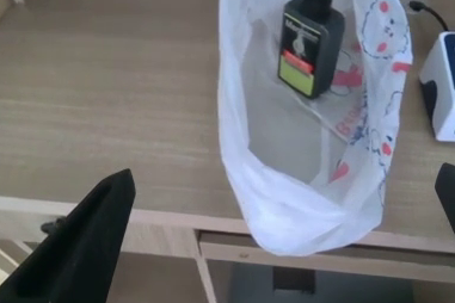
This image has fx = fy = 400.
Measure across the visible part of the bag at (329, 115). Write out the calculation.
True size: about 15.8 cm
Opposite edges: (219, 115), (398, 115)
Apparent size = 398 - 219 = 179 px
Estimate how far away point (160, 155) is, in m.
0.427
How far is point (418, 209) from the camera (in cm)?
39.5
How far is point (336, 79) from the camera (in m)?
0.489
